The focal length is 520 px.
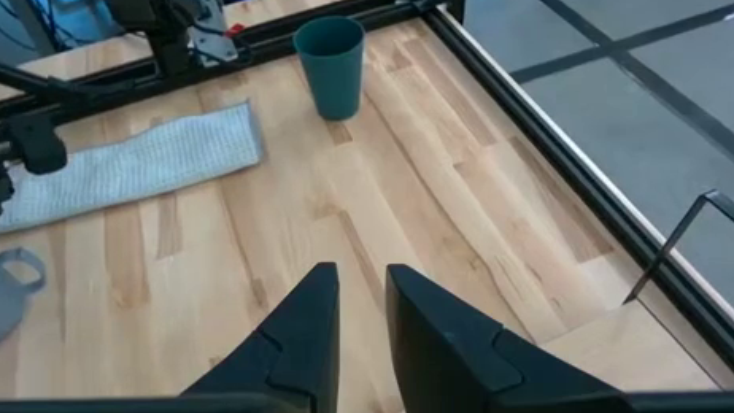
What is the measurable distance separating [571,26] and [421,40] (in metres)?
1.68

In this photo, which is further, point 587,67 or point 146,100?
point 587,67

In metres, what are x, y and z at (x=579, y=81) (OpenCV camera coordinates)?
(0.775, -0.460, 1.955)

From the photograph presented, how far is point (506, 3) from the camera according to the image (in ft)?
7.57

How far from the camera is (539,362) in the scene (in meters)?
0.07

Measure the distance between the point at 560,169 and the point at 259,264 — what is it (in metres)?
0.34

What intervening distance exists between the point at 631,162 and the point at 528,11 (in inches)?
35.55

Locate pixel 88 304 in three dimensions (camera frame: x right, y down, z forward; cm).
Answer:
(-28.5, 10.0, 50.7)

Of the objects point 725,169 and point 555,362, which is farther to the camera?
point 725,169

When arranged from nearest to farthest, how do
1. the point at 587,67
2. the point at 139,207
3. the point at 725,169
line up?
the point at 139,207 < the point at 725,169 < the point at 587,67

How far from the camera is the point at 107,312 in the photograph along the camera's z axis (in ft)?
1.64

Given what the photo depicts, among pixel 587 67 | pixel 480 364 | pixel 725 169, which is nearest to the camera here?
pixel 480 364

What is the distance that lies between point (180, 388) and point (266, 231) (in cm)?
18.0

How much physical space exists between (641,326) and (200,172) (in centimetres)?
46.4

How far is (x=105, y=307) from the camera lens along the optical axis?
1.651 ft

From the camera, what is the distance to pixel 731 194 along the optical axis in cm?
160.0

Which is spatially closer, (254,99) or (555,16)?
(254,99)

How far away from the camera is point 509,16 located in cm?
224.2

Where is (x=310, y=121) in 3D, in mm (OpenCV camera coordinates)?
(-73, -109, 657)

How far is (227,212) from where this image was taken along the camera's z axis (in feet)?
1.88

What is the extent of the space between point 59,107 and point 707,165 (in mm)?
1778

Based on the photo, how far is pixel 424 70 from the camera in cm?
70.7

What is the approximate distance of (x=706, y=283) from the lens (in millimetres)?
486
